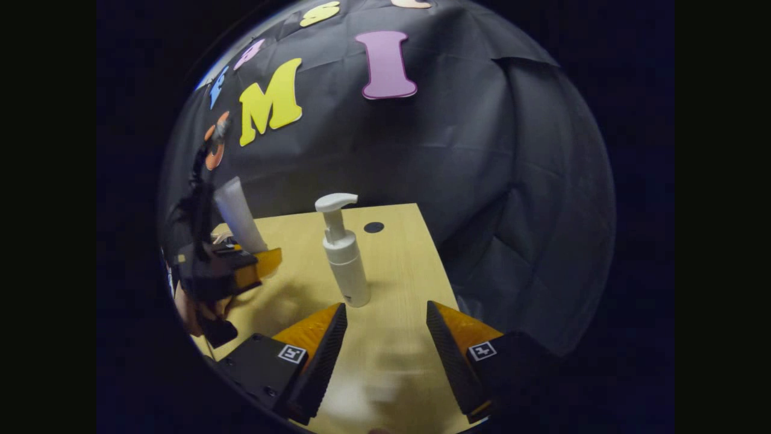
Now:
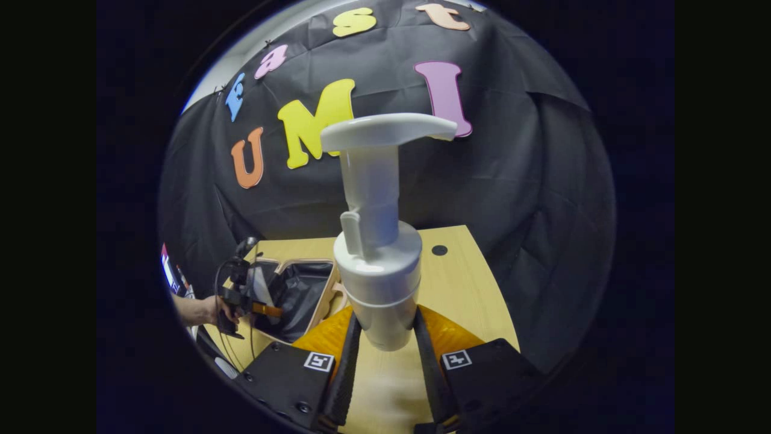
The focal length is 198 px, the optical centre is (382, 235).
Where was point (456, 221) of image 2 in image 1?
[405, 198]
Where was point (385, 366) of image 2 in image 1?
hidden
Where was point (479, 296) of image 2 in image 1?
[409, 279]
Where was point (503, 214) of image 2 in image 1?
[464, 190]
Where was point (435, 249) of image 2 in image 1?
[368, 227]
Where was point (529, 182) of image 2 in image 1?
[495, 154]
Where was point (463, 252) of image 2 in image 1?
[404, 233]
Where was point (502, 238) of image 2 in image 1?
[465, 221]
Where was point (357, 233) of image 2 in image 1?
moved
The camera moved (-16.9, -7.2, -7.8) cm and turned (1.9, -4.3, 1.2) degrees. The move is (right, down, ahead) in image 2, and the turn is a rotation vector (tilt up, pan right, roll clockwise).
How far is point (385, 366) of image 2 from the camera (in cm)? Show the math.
In image 1: hidden, so can't triangulate
Depth by eye ≈ 34.2 cm
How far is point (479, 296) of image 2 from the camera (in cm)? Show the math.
In image 1: (409, 279)
Lens distortion: too large to triangulate
Depth by eye ≈ 45.2 cm
